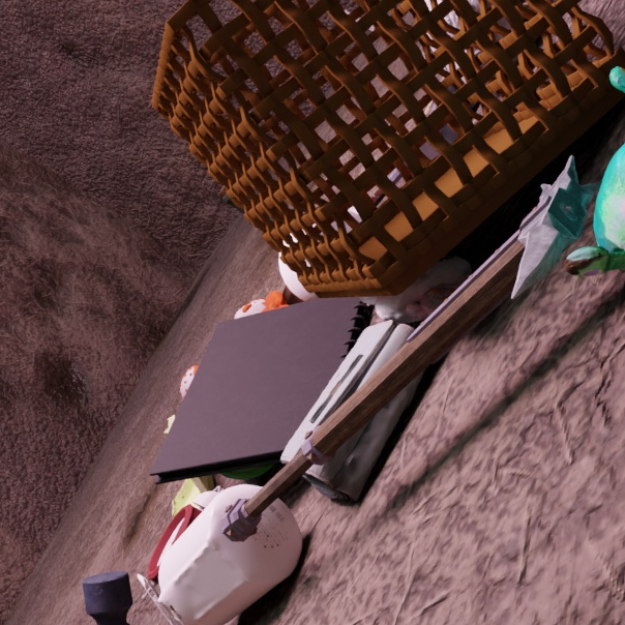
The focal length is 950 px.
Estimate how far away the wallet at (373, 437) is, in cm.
68.2
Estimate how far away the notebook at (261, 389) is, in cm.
85.5
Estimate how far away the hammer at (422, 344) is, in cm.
55.3
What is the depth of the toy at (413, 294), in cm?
69.3
